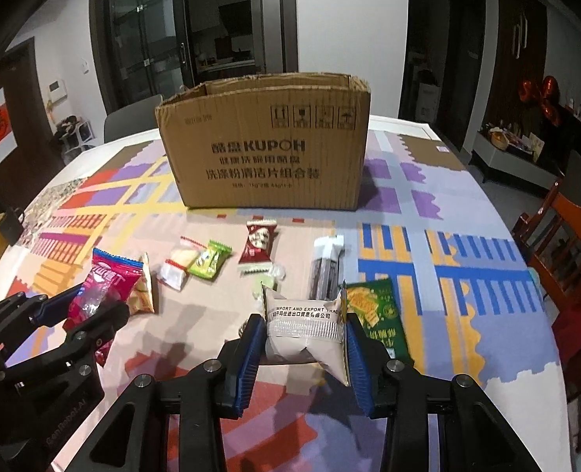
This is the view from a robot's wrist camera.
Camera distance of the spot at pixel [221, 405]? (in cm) Maybe 5.8 cm.
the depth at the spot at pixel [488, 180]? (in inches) Looks like 67.8 in.
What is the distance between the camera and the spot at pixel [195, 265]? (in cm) It's about 24.1 cm away.
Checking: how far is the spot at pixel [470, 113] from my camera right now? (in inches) Depth: 72.8 in.
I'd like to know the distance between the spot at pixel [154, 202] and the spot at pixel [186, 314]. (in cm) Best guess: 23.1 cm.
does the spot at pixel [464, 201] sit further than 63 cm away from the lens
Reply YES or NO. NO
